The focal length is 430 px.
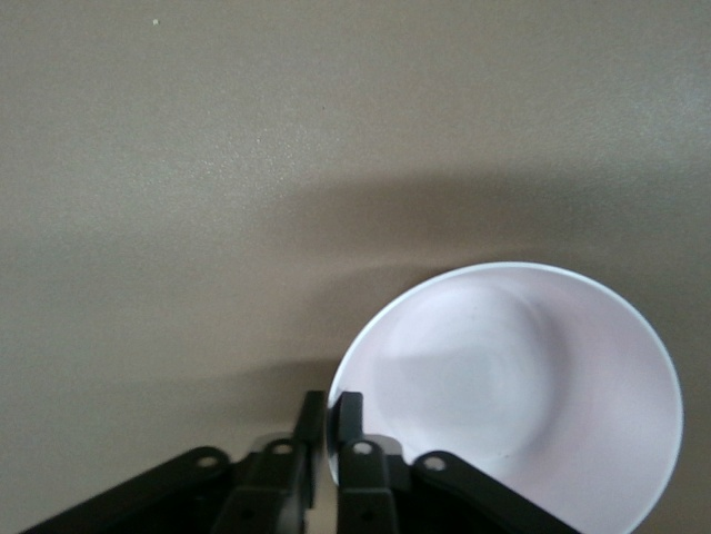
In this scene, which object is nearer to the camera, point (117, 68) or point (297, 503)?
point (297, 503)

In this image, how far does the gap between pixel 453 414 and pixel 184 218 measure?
14.1 cm

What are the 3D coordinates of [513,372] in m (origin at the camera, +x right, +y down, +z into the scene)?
(0.064, 0.041, 0.178)

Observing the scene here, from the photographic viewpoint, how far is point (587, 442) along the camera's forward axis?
0.161 meters

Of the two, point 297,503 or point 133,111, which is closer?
point 297,503

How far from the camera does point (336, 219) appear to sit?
0.597 ft

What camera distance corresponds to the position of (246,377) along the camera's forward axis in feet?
0.638

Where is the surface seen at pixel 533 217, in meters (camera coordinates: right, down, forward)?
(0.073, -0.023, 0.180)

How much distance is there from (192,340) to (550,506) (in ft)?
0.525

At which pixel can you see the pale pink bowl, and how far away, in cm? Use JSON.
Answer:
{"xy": [522, 389], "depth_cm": 17.9}

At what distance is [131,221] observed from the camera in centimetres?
18.4

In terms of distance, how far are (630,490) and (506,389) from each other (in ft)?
0.173

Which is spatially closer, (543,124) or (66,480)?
(543,124)

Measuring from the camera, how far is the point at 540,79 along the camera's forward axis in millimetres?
171

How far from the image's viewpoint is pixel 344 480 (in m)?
0.107

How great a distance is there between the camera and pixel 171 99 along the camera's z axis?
0.576ft

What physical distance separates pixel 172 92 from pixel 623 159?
0.187 meters

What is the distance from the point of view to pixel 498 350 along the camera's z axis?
176 mm
